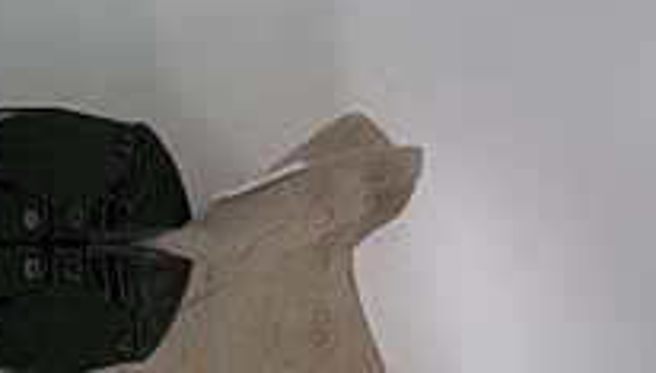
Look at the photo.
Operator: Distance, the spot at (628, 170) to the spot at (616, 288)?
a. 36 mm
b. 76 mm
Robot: b.
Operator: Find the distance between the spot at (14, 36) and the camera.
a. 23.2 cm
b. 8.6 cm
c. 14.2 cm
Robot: a.
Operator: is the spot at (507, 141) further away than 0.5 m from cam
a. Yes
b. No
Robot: b.
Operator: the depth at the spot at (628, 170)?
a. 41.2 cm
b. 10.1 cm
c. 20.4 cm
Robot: a.
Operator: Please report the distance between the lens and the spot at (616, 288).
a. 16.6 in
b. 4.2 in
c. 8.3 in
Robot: a.
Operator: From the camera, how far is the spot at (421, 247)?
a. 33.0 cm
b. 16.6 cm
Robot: a.
